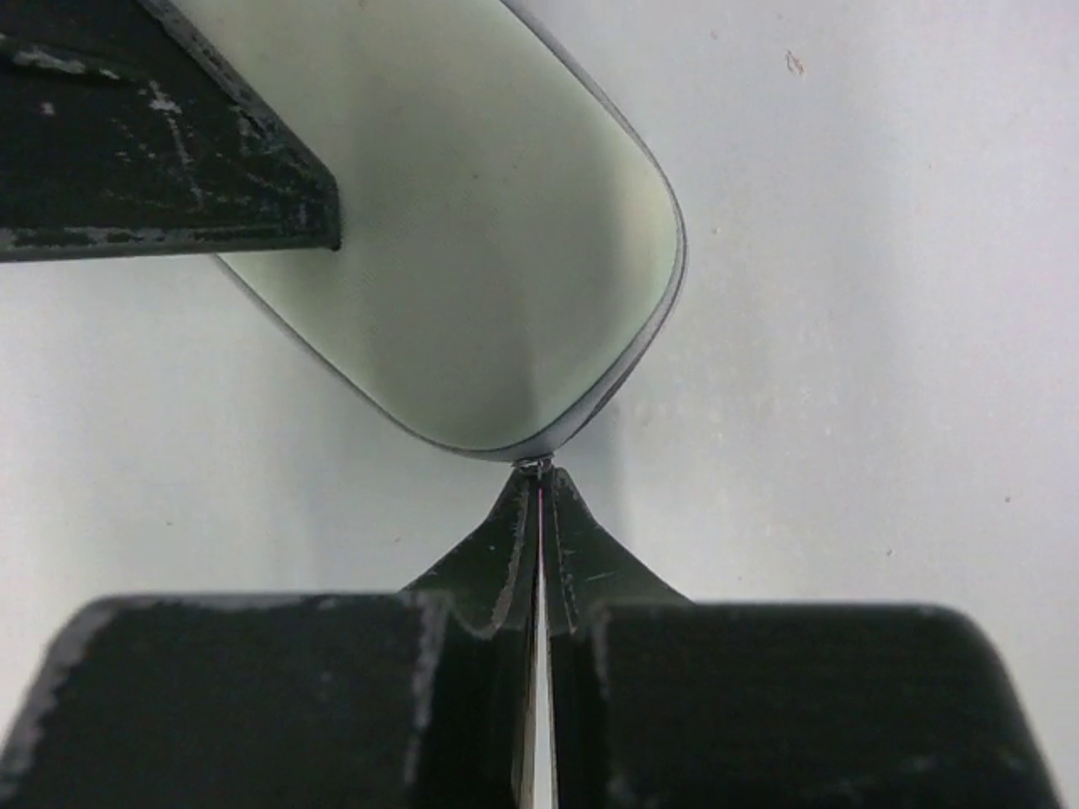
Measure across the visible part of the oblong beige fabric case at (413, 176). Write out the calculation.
Physical size ≈ 7.9 cm
Edges: (279, 319), (547, 36)
Apparent size = sqrt((547 - 279)^2 + (319 - 36)^2) = 390 px
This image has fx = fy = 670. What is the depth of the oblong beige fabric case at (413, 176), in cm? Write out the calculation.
Depth = focal length * physical size / apparent size = 670 * 7.9 / 390 = 13.6 cm
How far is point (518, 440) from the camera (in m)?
0.13
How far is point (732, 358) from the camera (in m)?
0.16
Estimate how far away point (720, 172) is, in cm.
16.0
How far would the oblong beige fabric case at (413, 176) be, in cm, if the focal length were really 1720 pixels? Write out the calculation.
Depth = focal length * physical size / apparent size = 1720 * 7.9 / 390 = 34.8 cm
